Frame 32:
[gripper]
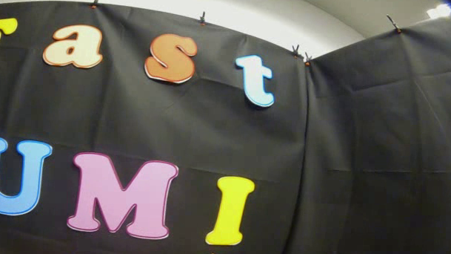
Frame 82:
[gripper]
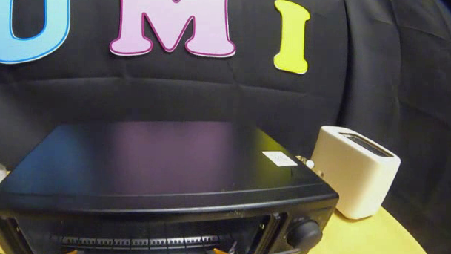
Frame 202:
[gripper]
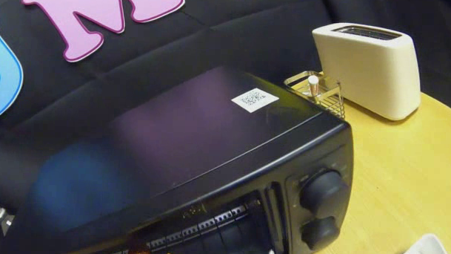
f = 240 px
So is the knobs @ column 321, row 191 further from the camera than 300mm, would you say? no
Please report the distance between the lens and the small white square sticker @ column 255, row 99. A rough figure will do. about 225mm
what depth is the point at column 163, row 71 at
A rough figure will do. about 625mm
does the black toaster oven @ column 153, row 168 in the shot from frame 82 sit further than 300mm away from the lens no
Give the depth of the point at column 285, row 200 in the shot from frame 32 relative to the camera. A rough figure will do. about 991mm
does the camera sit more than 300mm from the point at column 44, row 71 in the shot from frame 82 yes
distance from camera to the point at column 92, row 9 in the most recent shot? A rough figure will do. about 492mm
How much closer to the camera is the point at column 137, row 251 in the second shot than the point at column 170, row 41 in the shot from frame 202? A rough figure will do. 336mm
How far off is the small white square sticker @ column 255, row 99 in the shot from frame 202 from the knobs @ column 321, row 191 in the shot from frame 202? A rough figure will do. about 111mm
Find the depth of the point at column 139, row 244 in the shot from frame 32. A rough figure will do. about 693mm
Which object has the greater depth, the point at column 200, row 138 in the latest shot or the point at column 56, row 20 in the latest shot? the point at column 56, row 20 in the latest shot
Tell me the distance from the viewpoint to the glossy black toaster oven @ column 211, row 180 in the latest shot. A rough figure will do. about 147mm
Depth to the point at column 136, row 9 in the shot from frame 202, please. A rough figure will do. about 538mm
